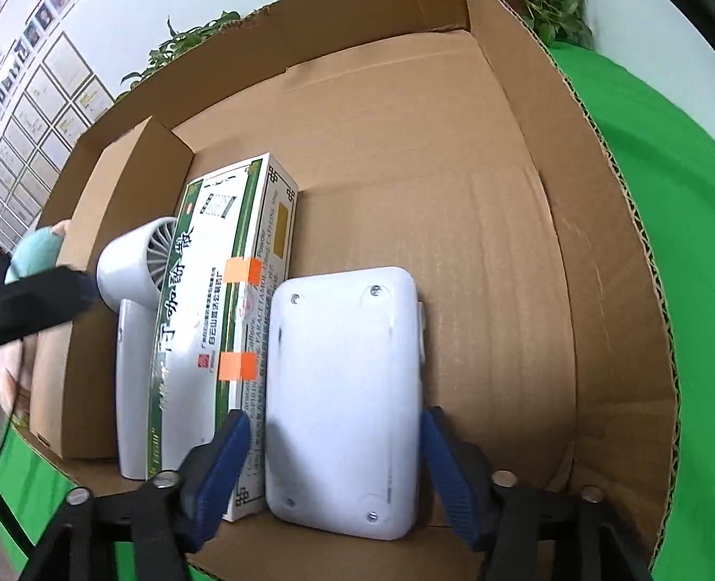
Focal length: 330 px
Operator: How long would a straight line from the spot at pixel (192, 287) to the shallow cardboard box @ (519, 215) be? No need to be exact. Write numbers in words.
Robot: six inches
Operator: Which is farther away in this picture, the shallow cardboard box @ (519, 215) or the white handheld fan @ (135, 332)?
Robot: the white handheld fan
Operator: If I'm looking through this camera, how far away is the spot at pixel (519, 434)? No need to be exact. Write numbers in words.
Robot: four inches
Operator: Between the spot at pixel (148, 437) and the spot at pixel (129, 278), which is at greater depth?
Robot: the spot at pixel (129, 278)
